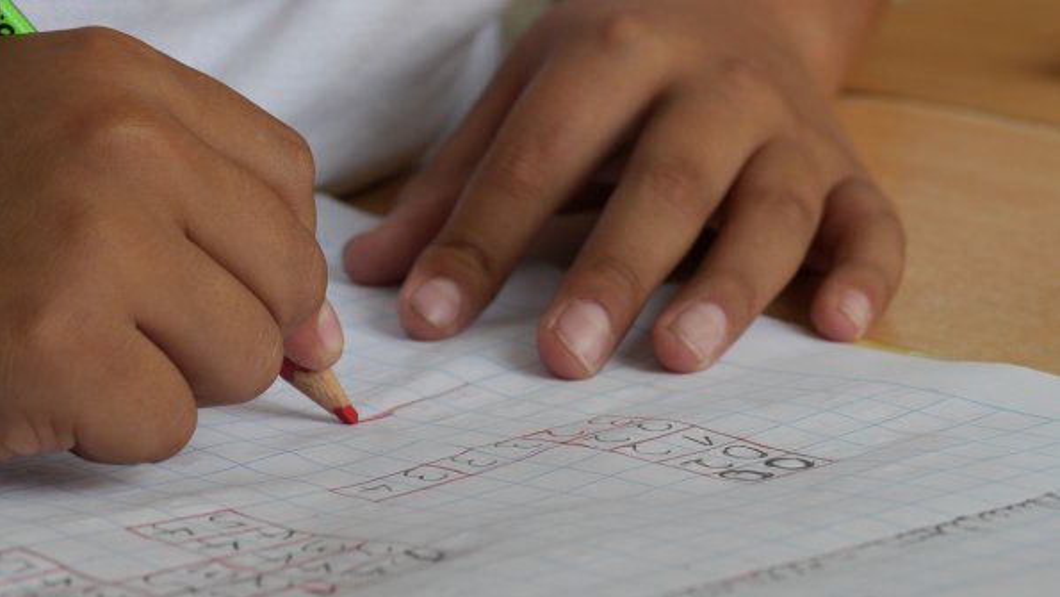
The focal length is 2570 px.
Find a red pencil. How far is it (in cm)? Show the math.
Pixel: (321, 391)
Opposite edges: (285, 364), (357, 417)
Span in the image = √((357 - 285)² + (417 - 364)²) = 89 px
True span ≈ 1.9 cm
Depth = focal length × true span / span in the image = 2570 × 1.9 / 89 = 54.9 cm
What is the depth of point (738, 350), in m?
0.593
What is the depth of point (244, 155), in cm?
52.9
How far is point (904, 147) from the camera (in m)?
0.752
